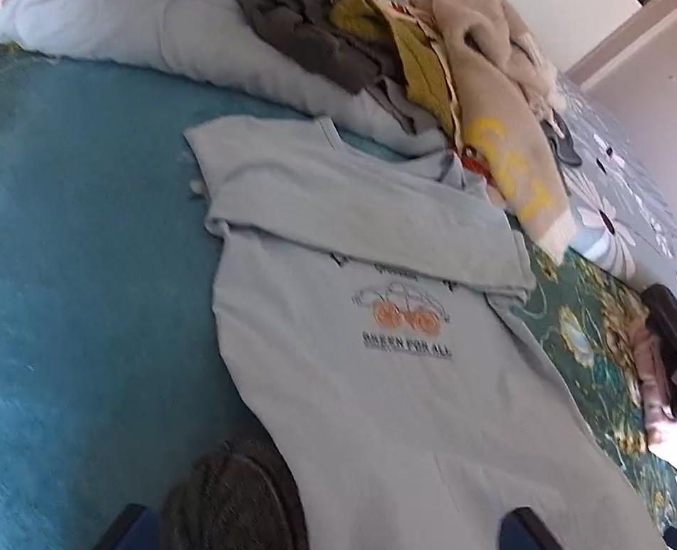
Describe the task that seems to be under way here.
Someone or something seems to be folding laundry, with a garment laid out flat and its sleeves folded across.
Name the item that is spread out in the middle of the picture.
A pale grey-blue shirt
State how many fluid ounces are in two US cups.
Two US cups hold 16 US fluid ounces.
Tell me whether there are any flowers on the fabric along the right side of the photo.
Yes, the fabric there has flowers on it.
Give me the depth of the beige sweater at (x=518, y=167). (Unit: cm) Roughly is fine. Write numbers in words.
Fifty-three centimetres.
